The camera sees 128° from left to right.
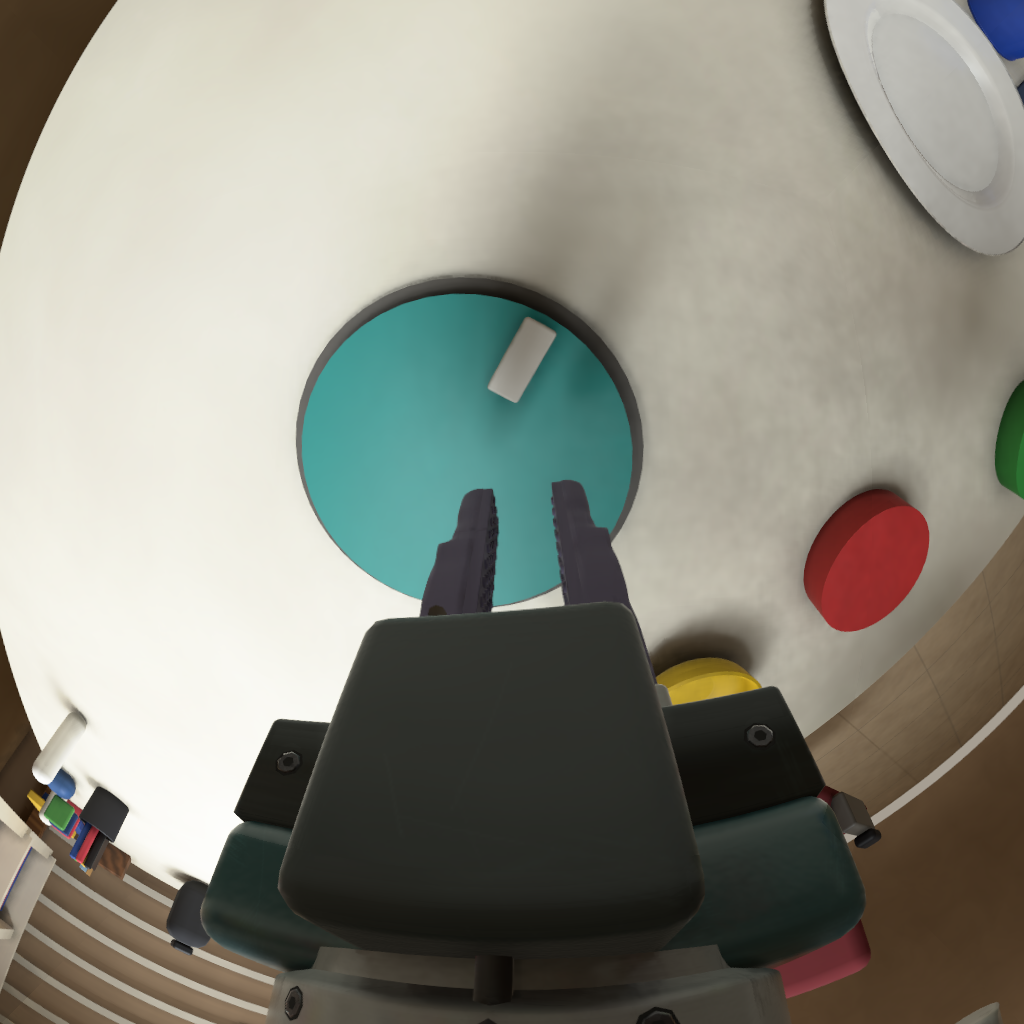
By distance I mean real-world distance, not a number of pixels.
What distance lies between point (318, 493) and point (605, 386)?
6.18 inches

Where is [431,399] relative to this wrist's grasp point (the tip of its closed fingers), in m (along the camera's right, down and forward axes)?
(-0.042, -0.050, 0.040)

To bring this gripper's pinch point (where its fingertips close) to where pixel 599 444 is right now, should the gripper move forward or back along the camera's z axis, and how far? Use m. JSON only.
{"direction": "forward", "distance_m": 0.049}

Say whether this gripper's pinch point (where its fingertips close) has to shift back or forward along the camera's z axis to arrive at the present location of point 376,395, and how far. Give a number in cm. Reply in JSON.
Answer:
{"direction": "forward", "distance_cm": 3.9}

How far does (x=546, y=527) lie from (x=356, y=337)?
134 millimetres

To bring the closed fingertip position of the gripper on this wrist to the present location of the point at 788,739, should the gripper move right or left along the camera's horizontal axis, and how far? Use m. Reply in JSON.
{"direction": "right", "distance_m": 0.033}

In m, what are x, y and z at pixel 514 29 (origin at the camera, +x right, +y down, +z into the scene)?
(0.001, -0.232, 0.133)

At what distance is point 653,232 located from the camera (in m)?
0.182

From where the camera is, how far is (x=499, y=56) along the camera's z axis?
141 millimetres

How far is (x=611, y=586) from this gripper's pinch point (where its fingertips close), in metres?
0.070

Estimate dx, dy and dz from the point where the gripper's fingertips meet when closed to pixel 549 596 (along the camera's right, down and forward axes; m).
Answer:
(0.018, 0.054, 0.105)

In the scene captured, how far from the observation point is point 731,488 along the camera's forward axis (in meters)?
0.240

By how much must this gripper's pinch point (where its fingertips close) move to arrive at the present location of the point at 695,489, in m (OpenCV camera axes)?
(0.097, -0.010, 0.072)

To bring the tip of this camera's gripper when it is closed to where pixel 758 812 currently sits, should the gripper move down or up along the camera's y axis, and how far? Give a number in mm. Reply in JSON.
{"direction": "down", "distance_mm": 39}

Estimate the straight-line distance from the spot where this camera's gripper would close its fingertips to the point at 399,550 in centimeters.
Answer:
10.5

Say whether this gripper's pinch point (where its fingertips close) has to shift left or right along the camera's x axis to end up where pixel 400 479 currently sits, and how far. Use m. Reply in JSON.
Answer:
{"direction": "left", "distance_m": 0.061}

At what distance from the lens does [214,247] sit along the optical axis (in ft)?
0.593

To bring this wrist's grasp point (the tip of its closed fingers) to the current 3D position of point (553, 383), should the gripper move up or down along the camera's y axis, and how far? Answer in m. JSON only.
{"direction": "up", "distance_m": 0.056}

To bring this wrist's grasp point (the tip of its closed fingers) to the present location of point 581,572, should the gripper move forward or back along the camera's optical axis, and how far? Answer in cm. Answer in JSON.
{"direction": "back", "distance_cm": 5.9}

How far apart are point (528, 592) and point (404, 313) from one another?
6.36 inches
